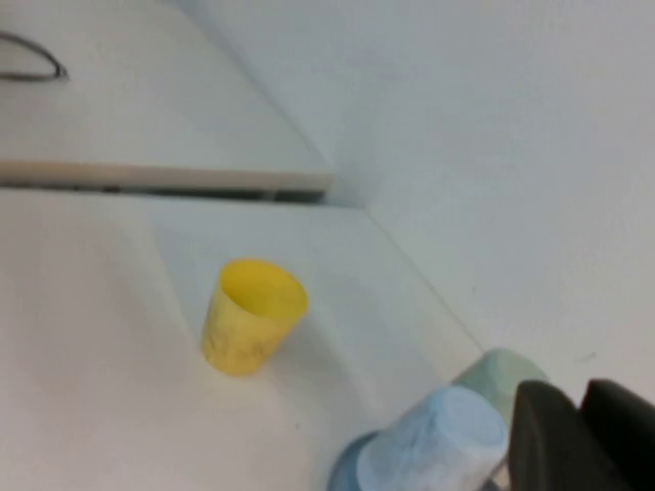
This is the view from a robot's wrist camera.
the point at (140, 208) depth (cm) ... 67.8
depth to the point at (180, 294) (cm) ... 59.2
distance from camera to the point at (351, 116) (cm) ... 90.6
